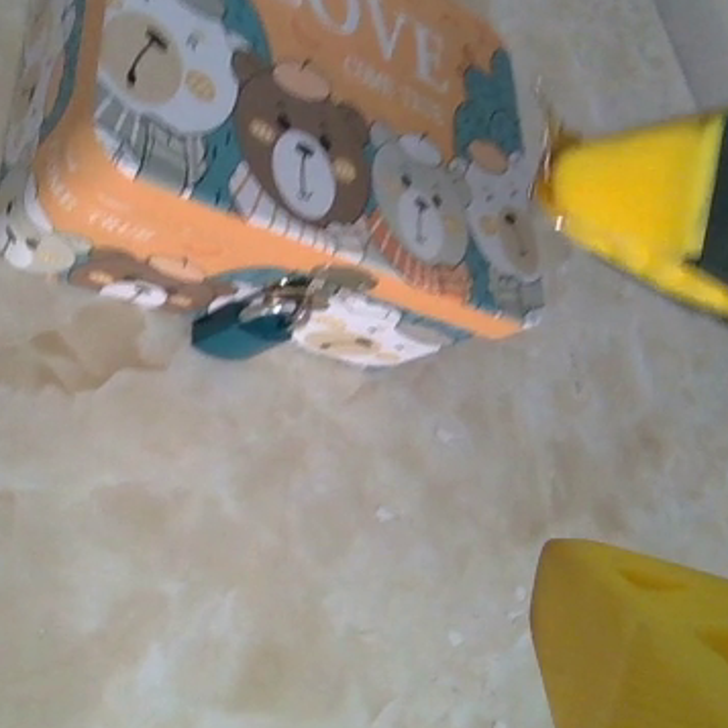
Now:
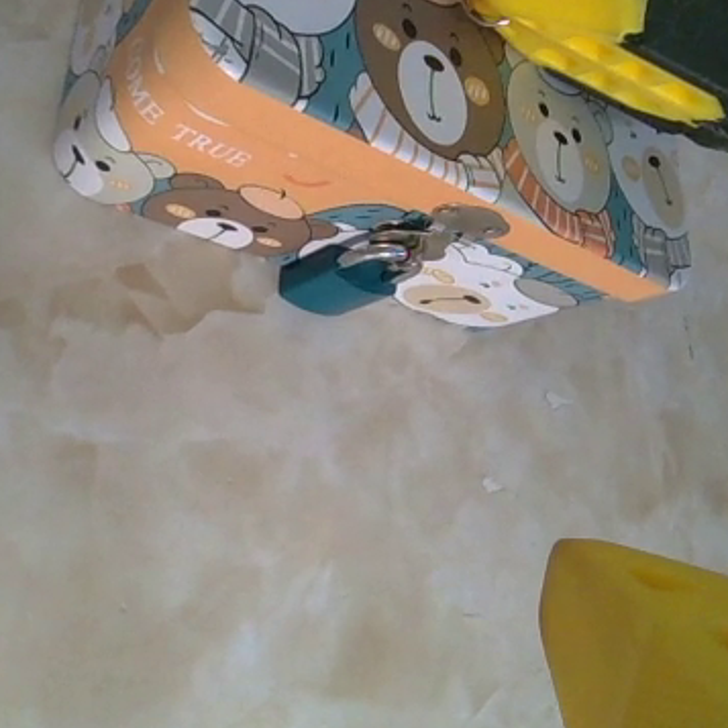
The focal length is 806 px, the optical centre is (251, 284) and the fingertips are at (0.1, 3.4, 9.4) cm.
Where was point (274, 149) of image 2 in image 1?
[171, 227]
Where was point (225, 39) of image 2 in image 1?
[122, 145]
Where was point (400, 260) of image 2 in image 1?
[291, 312]
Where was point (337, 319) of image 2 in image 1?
[239, 367]
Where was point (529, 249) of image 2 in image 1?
[400, 298]
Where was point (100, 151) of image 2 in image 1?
[29, 231]
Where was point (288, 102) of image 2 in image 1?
[176, 193]
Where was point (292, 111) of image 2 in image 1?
[180, 199]
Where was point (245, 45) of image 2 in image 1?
[139, 148]
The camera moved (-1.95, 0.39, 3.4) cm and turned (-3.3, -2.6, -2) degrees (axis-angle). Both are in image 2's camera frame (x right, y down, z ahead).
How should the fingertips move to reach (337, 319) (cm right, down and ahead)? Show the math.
Match in image 1: (239, 367)
Lens distortion: small
Without the rotation = (239, 367) rotated by (3.3, 2.6, 2) degrees = (273, 320)
Disparity in x = 273 − 337 = -64 px
Pixels from centre = 273 − 251 = 22 px
Depth = (focal length × move right − pixels from centre × move ahead) / disparity = (806 × (-1.95) − 22 × 3.4) / (-64) = (-1571.7 − 74.8) / (-64) = -1646.5 / (-64) = 25.7 cm
Right of the camera = (x − centre x) × depth / focal length = (337 − 251) × 25.7 / 806 = 2.7 cm
Down from the camera = (y − centre y) × depth / focal length = (319 − 284) × 25.7 / 806 = 1.1 cm
From the fingertips = (right, down, depth) − fingertips = (2.7, 1.1, 25.7) − (0.1, 3.4, 9.4) = (2.6, -2.3, 16.3) cm
Between the fingers? no
